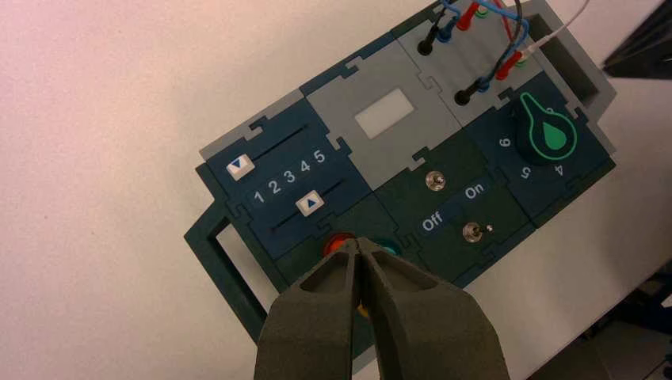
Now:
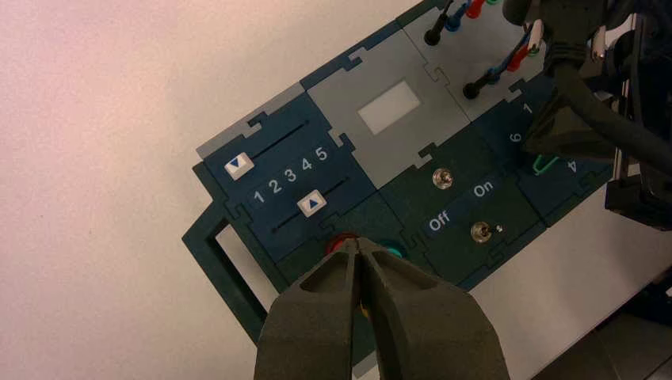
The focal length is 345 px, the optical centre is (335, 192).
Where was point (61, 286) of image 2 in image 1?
[63, 286]
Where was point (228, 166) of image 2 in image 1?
[230, 167]
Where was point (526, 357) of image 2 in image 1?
[519, 358]
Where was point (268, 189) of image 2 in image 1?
[268, 189]
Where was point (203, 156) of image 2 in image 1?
[206, 157]
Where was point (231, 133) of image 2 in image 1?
[232, 136]
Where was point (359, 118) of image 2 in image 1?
[355, 123]
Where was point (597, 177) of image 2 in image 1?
[583, 181]
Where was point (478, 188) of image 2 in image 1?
[469, 190]
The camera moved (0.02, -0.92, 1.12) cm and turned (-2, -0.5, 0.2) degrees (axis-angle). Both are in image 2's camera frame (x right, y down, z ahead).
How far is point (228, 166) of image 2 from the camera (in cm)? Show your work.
Match in image 1: (230, 167)
Lens distortion: small
Corrected for the turn = (230, 167) rotated by (2, 0.5, -0.2) degrees = (233, 155)
Disparity in y = 155 - 166 = -11 px
Pixels from centre = 155 - 192 = -37 px
Depth = (focal length * move down - pixels from centre * move ahead) / disparity = (345 * (-0.92) - (-37) * 1.12) / (-11) = (-317.4 - (-41.44)) / (-11) = -275.96 / (-11) = 25.1 cm
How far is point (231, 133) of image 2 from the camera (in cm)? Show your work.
Match in image 1: (232, 136)
Lens distortion: small
Corrected for the turn = (232, 136) rotated by (2, 0.5, -0.2) degrees = (234, 124)
Disparity in y = 124 - 133 = -9 px, too small to triangulate
Depth by eye ~ 27.1 cm
